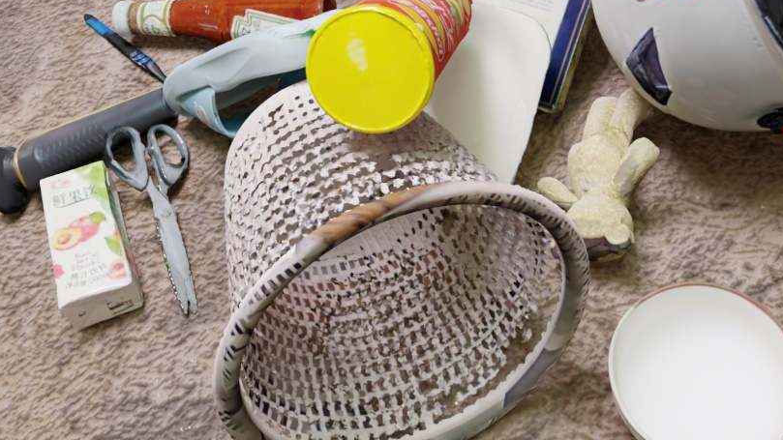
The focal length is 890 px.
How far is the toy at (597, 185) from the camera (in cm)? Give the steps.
Edge pixels: (631, 89), (592, 260)
Actual size ≈ 13.1 cm
Size in pixels = √((631 - 592)² + (260 - 89)²) = 175 px
Distance = focal length × actual size / size in pixels = 890 × 13.1 / 175 = 66.6 cm
